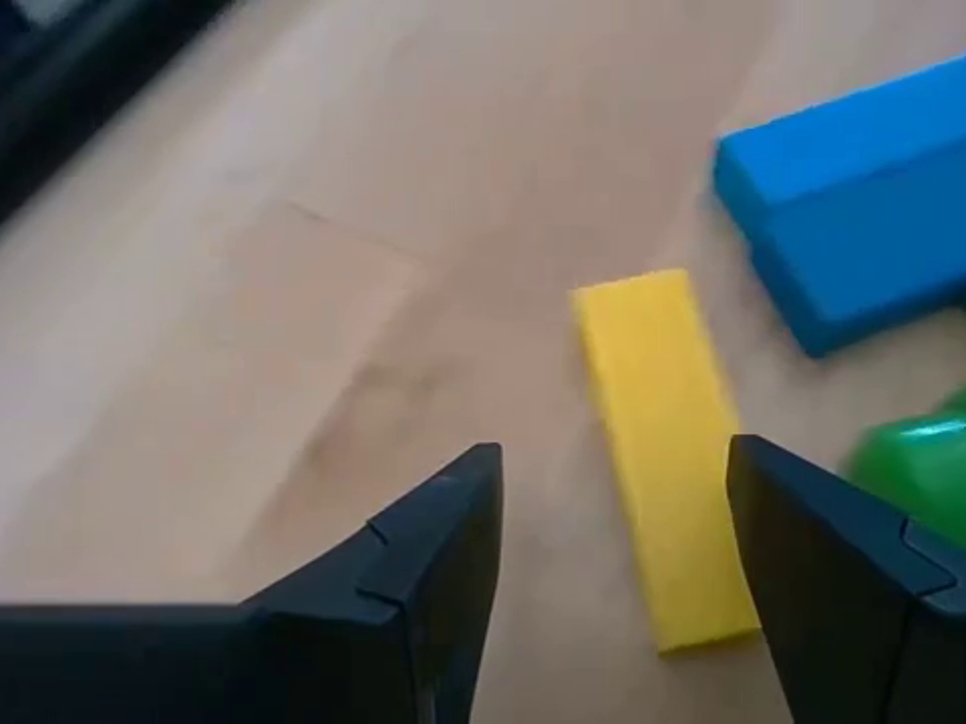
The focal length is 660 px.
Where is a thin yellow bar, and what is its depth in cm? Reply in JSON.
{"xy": [661, 461], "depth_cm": 12.4}
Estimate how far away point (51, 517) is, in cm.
13.9
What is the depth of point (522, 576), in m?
0.13
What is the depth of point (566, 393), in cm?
14.2
